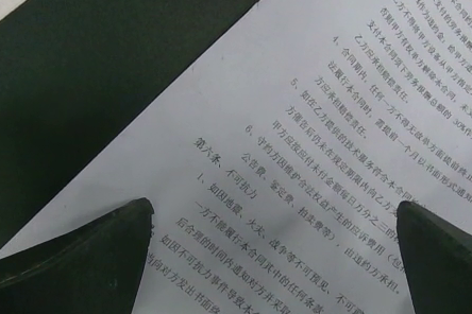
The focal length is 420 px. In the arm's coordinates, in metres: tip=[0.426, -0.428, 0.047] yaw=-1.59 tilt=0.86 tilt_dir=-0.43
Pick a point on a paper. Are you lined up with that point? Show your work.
Paper: at (369, 89)
Spot straight below the gripper: (251, 198)
Offset right in the image ≈ 0.055 m
Offset up in the image ≈ 0.045 m
Image right, in the arm's axes = (cos(yaw), sin(yaw)) = (cos(-1.59), sin(-1.59)) = (-0.019, -1.000)
Image up, in the arm's axes = (-sin(yaw), cos(yaw)) = (1.000, -0.019)
Move = offset right × image right + offset up × image up = 0.055 × (-0.019, -1.000) + 0.045 × (1.000, -0.019) = (0.044, -0.056) m
New position = tip + move = (0.426, -0.428) + (0.044, -0.056) = (0.470, -0.484) m
Distance to move = √(0.044² + (-0.056)²) = 0.071 m
Lined up (within 0.02 m)? 0.071 ≥ 0.02, so no
